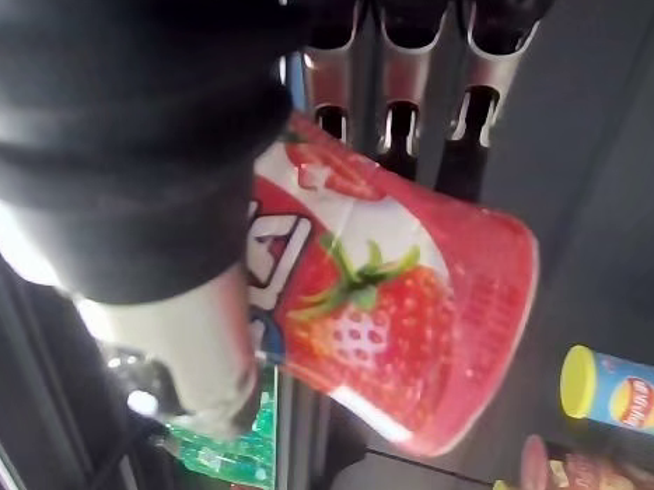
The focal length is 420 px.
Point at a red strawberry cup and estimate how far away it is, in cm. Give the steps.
Position in the image: (391, 289)
Endpoints: (323, 391), (418, 188)
Apparent span = √((418 − 323)² + (391 − 188)²) = 224 px
Real span ≈ 5.1 cm
Distance = focal length × real span / apparent span = 420 × 5.1 / 224 = 9.6 cm
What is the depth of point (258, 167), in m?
0.096
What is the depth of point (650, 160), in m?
0.455
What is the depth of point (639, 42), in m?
0.412
